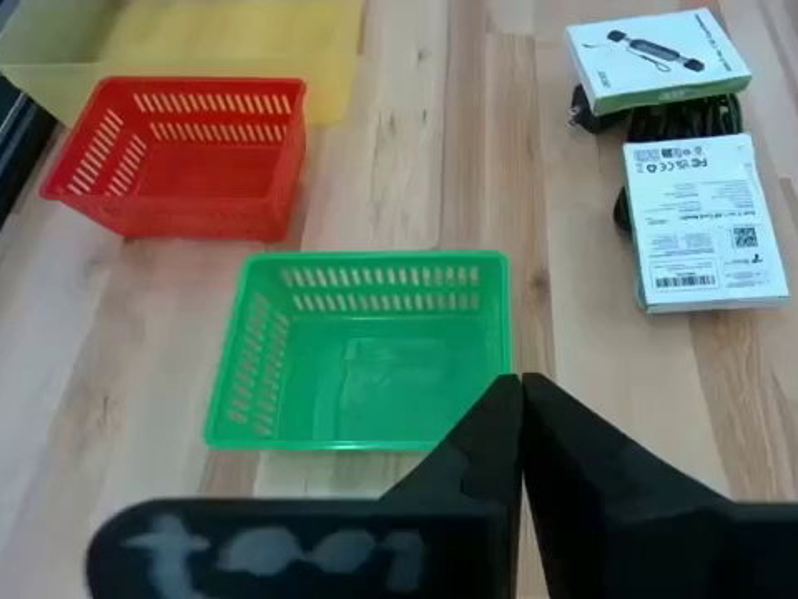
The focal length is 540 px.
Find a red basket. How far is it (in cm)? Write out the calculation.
Position in the image: (178, 165)
Edge pixels: (170, 235), (176, 79)
Span in pixels = sqrt((176 - 170)^2 + (235 - 79)^2) = 156 px
Real span ≈ 11.1 cm
Distance from the camera = focal length * real span / span in pixels = 540 * 11.1 / 156 = 38.4 cm
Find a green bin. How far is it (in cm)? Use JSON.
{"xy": [366, 343], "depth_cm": 34.3}
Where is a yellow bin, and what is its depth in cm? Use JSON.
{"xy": [70, 42], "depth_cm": 45.4}
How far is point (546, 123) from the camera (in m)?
0.436
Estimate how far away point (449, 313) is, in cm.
34.9
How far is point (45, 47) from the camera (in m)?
0.427
